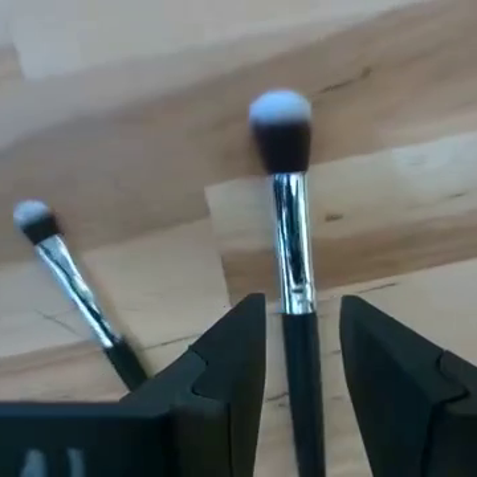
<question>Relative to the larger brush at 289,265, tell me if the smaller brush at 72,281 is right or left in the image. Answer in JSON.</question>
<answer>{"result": "left"}</answer>
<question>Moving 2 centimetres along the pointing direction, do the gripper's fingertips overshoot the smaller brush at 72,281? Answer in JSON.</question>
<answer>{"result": false}</answer>
